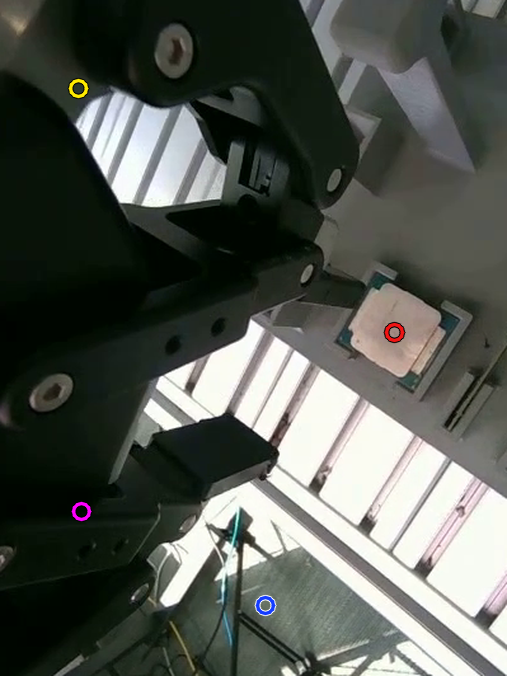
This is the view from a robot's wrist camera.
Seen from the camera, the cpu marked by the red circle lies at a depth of 0.28 meters.
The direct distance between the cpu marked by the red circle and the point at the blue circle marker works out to 1.24 meters.
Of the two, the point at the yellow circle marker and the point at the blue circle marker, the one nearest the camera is the point at the yellow circle marker.
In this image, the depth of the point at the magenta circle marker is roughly 0.08 meters.
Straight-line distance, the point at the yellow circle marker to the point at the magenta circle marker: 0.06 meters.
